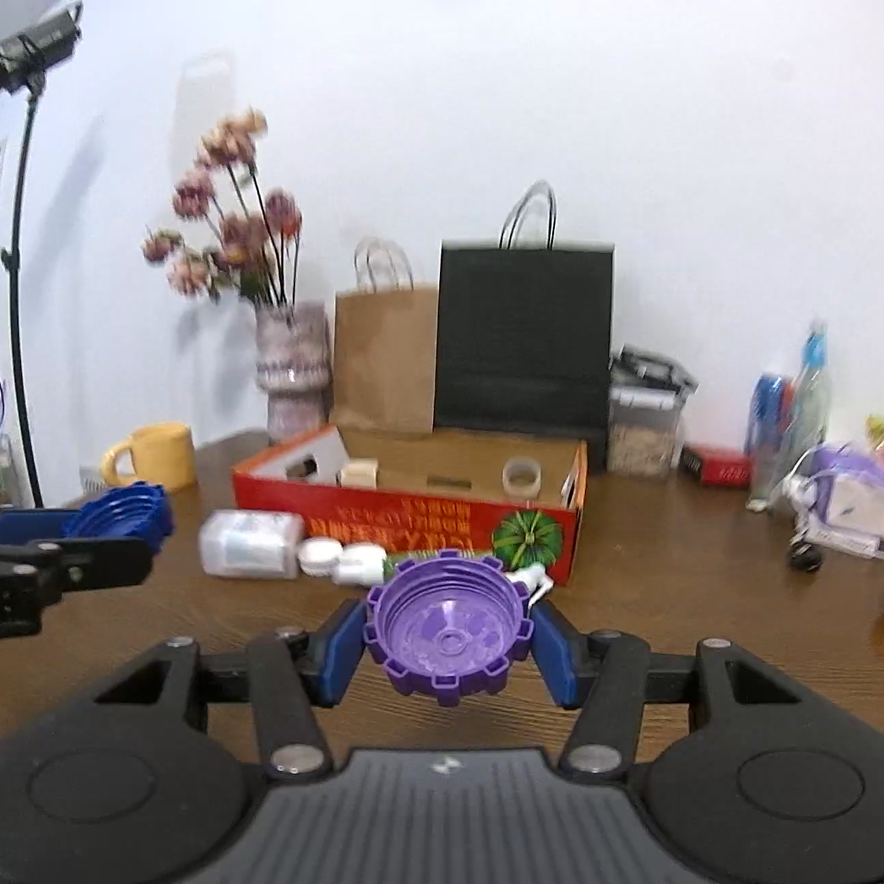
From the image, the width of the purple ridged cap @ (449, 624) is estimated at 0.04 m.
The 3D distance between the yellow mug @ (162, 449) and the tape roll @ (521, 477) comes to 0.48 m.
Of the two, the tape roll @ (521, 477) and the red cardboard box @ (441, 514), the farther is the tape roll.
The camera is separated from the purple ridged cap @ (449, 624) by 0.15 m.
